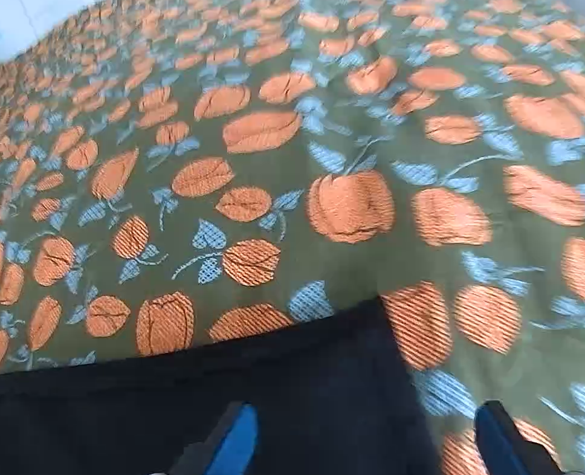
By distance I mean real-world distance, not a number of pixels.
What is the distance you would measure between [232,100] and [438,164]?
0.622 feet

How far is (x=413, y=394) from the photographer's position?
0.145 meters

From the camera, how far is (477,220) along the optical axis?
19.0 cm

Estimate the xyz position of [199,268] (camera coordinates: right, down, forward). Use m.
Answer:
(-0.054, 0.016, 0.213)

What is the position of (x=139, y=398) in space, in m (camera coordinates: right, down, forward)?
(-0.084, 0.079, 0.171)

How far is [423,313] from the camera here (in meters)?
0.166

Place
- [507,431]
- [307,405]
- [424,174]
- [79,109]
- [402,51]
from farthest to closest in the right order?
[79,109]
[402,51]
[424,174]
[307,405]
[507,431]

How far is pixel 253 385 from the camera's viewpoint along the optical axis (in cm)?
16.4

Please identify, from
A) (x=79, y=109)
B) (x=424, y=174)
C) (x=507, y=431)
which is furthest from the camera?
(x=79, y=109)

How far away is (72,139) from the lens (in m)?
0.373

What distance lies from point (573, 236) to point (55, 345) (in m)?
0.337

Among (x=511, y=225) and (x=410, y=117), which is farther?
(x=410, y=117)

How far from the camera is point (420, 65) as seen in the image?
0.297 meters

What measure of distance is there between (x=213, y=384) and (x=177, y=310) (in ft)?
0.163

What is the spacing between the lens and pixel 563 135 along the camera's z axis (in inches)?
8.88

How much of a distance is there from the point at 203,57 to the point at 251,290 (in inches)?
13.07

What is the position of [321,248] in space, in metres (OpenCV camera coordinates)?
(0.016, 0.006, 0.201)

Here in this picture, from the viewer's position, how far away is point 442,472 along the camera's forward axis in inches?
4.79

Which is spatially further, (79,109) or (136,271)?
(79,109)

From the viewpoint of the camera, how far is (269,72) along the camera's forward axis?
0.335m

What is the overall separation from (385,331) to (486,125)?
0.175 metres

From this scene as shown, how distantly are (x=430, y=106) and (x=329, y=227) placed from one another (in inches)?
5.28

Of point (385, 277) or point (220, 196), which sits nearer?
point (385, 277)
